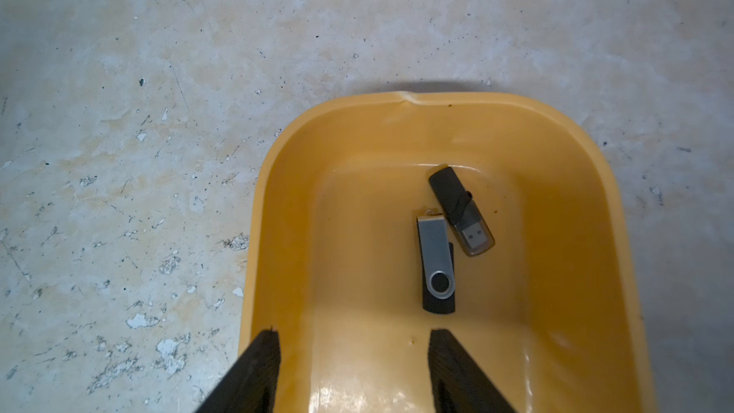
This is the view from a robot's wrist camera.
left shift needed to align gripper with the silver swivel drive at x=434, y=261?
no
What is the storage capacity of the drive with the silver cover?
The storage capacity cannot be determined from the photo.
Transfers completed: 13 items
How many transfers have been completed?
13 items
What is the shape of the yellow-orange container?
Rectangular with rounded corners
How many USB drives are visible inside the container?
Two
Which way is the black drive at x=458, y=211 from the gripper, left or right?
right
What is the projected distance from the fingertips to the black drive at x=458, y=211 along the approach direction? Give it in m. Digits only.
0.091
